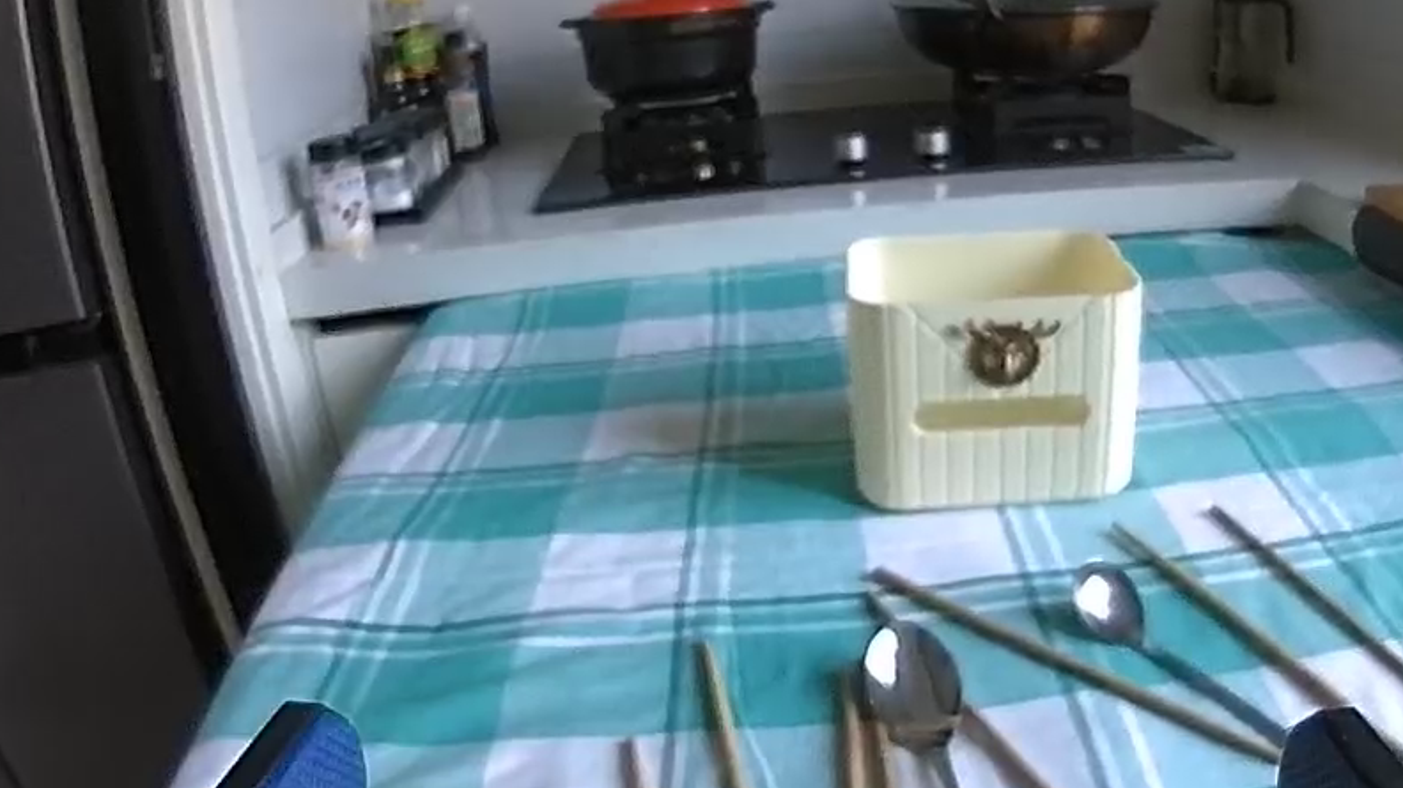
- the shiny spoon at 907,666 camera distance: 46.0 centimetres.
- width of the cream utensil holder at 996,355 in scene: 15.7 centimetres.
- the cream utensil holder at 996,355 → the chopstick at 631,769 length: 28.3 centimetres.
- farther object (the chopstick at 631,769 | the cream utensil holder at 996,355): The cream utensil holder.
